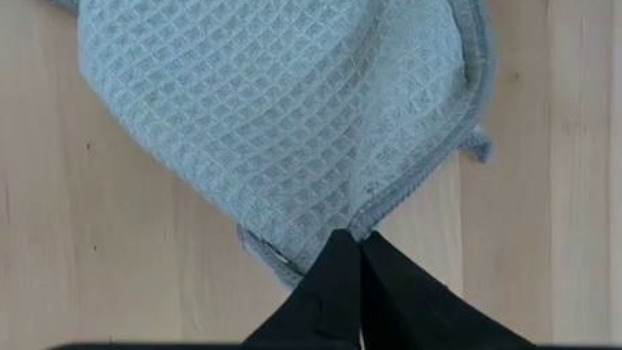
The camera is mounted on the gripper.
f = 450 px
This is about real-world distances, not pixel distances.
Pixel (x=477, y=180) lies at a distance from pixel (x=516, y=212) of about 27 mm.
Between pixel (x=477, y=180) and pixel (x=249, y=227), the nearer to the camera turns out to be pixel (x=249, y=227).
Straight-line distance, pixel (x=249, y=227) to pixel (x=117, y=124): 102 mm.
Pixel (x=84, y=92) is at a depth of 202 mm.
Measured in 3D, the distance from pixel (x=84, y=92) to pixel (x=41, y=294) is 95 mm.
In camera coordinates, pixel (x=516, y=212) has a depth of 229 mm.
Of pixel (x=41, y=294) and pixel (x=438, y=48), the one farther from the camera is pixel (x=41, y=294).
